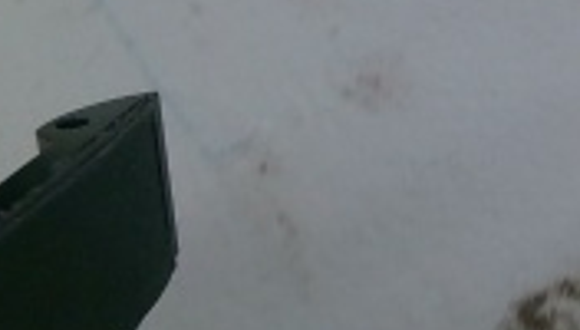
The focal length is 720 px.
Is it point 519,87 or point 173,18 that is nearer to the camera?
point 519,87

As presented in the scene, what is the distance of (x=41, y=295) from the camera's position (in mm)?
74

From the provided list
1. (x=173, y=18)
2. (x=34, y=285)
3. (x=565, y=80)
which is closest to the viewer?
(x=34, y=285)

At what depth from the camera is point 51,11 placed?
203mm

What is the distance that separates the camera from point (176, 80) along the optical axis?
18.9 centimetres

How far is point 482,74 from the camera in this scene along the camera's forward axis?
180mm

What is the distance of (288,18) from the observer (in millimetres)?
195

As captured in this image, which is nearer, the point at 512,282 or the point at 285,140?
the point at 512,282

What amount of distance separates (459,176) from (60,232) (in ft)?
0.360

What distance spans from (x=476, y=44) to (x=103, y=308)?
0.130m

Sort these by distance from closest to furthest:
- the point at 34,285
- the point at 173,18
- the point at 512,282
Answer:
the point at 34,285 < the point at 512,282 < the point at 173,18

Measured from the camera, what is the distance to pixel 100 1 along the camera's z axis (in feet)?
0.666

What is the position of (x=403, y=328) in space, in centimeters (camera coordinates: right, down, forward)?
(2.4, 3.4, 15.3)

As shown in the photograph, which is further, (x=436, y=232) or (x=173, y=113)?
(x=173, y=113)

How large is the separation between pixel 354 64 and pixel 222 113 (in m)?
0.035

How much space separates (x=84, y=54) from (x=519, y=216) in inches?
4.62

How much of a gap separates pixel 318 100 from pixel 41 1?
0.082 metres

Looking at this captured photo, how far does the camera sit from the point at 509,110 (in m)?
0.175

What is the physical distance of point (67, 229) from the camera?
0.259ft

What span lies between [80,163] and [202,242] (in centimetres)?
8.8

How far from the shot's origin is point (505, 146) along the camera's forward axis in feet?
0.558

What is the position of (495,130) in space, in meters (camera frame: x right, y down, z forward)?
(0.051, -0.008, 0.172)

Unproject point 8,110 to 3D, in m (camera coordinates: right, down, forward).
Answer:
(-0.067, -0.014, 0.189)
